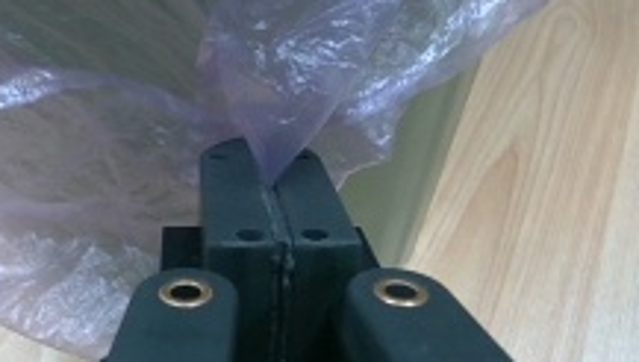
<question>Pixel (449, 263) vs pixel (534, 98): is the first one farther from the camera?
(A) Yes
(B) No</question>
<answer>(B) No</answer>
<question>Pixel (66, 336) vs pixel (278, 307): is the first one farther from the camera?
(A) Yes
(B) No</question>
<answer>(A) Yes</answer>
<question>Pixel (452, 166) vs pixel (393, 336): is the first one farther from the camera?
(A) Yes
(B) No</question>
<answer>(A) Yes</answer>
